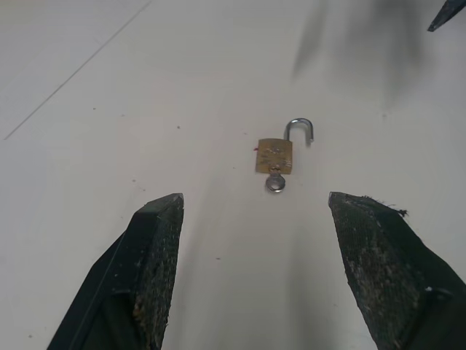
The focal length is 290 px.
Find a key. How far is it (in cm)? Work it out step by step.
Location: (274, 181)
Endpoints: (266, 182), (285, 182)
Apparent size = 285 - 266 = 19 px
Real size: about 1.2 cm
Distance from the camera = focal length * real size / apparent size = 290 * 1.2 / 19 = 18.3 cm
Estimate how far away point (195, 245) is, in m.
0.17
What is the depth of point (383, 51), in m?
0.25
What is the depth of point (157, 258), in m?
0.07
